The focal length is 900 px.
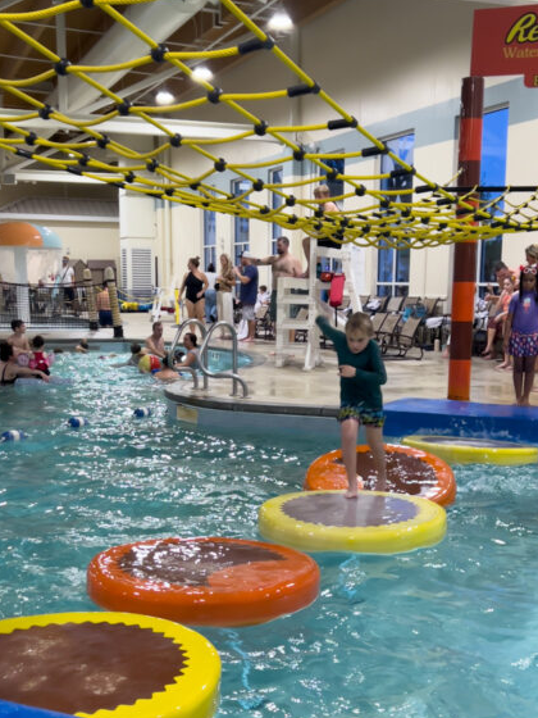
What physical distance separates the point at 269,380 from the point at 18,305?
12.3 meters

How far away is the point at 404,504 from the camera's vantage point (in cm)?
512

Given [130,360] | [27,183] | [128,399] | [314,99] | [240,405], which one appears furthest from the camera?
[27,183]

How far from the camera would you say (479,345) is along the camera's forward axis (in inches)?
563

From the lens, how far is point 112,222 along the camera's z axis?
110ft

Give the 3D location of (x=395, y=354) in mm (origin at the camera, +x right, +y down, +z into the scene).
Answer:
(2015, -54, 14452)

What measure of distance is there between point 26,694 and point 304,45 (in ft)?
60.0

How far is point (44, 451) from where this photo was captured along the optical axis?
768 centimetres

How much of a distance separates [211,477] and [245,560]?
2441mm

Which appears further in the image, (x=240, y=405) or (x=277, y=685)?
(x=240, y=405)

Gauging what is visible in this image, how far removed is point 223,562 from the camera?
4.26 meters

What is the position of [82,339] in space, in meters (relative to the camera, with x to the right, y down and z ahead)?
(-3.64, -0.36, 17.84)

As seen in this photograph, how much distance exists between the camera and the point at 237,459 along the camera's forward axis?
23.9 feet

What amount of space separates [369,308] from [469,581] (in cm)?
1207

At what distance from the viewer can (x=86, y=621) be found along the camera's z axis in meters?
3.43

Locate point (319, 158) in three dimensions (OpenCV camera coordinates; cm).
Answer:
(28, -110, 515)

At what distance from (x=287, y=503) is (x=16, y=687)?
8.52 ft

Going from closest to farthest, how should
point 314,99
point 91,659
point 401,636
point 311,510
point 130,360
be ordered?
point 91,659, point 401,636, point 311,510, point 130,360, point 314,99

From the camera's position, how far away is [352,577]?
4.37 meters

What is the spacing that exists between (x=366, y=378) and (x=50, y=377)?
301 inches

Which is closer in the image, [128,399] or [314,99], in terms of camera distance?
[128,399]

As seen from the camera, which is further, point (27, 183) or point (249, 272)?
point (27, 183)

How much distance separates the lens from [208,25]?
18.7 m
